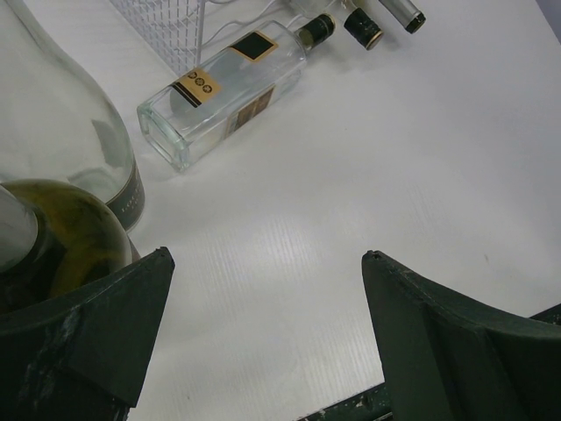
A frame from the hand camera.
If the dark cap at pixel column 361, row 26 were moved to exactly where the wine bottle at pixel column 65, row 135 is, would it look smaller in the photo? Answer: no
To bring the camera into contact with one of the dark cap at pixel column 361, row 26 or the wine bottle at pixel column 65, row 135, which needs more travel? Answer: the dark cap
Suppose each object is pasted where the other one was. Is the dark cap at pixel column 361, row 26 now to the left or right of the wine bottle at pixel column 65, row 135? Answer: left
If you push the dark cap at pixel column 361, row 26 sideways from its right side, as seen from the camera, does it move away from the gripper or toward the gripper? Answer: toward the gripper
